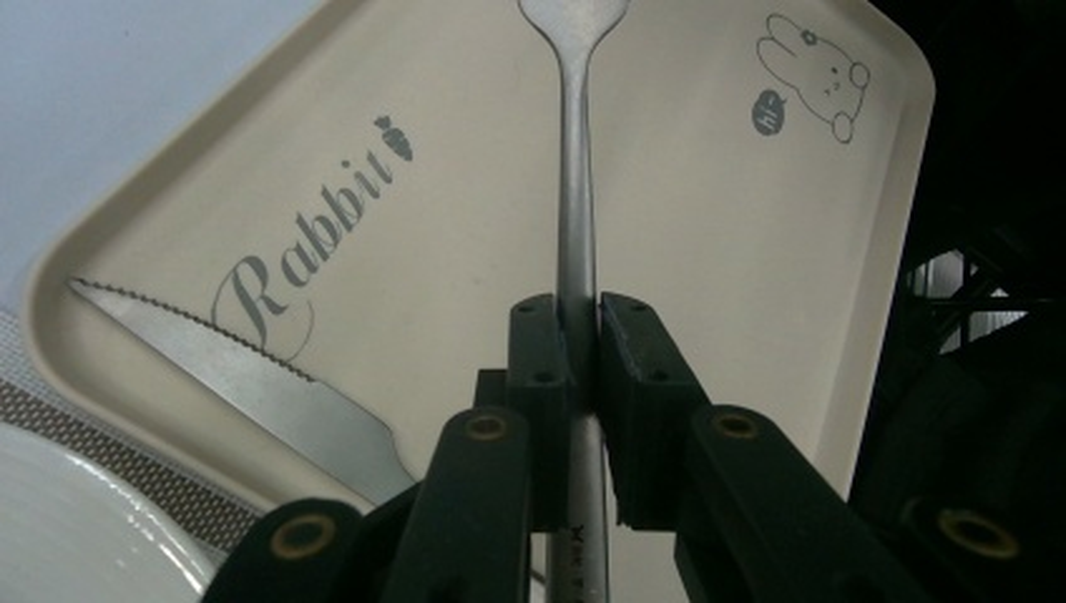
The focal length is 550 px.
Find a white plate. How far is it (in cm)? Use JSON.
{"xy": [94, 546], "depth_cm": 11.7}
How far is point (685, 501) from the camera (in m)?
0.066
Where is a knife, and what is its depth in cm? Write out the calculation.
Pixel: (328, 428)
Opposite edges: (227, 400), (260, 353)
Span in the image = sqrt((260 - 227)^2 + (400 - 353)^2) = 57 px
Real span ≈ 1.6 cm
Depth = focal length * real span / span in the image = 550 * 1.6 / 57 = 15.4 cm
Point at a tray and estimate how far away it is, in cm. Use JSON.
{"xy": [335, 219], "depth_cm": 18.9}
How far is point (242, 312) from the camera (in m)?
0.170
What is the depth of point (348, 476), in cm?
16.6
